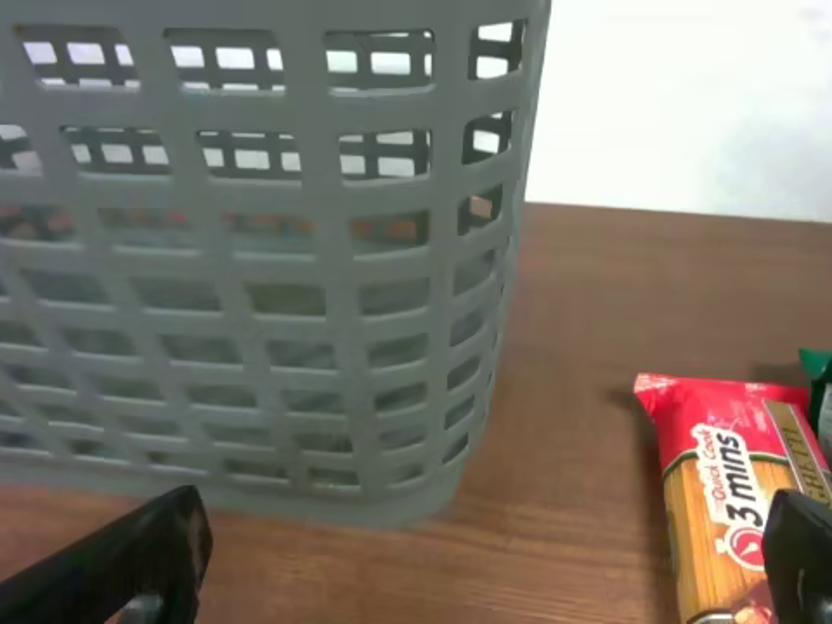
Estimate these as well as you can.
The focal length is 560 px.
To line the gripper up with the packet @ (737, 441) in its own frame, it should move 12 centimeters right and 10 centimeters down.
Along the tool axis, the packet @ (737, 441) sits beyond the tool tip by 15 centimeters.
